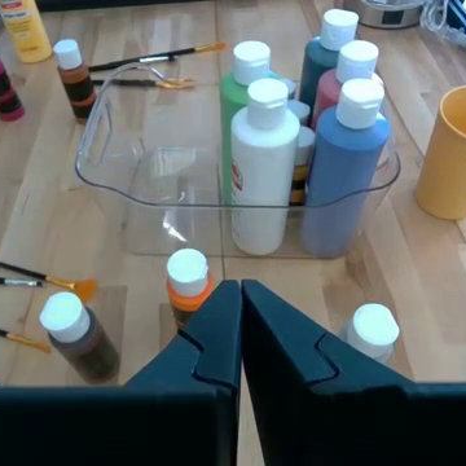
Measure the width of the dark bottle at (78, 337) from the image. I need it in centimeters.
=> Around 2.9 centimeters across.
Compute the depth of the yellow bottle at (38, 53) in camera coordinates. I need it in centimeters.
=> The camera is 61.4 centimeters from the yellow bottle at (38, 53).
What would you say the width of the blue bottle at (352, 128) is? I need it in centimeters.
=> Somewhere near 4.4 centimeters.
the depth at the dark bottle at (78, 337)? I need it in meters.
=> Roughly 0.267 meters.
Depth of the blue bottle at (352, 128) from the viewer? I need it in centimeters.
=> Depth: 28.0 centimeters.
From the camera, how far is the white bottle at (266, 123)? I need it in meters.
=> The white bottle at (266, 123) sits about 0.280 meters away.
